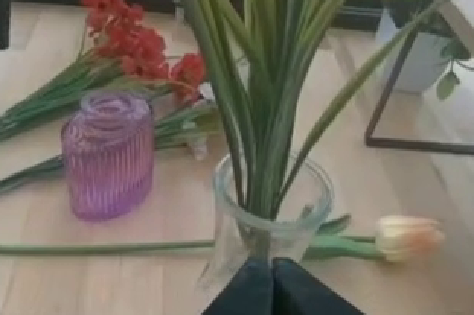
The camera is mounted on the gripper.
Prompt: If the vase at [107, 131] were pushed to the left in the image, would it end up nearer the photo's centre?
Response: no

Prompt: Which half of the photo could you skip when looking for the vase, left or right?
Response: right

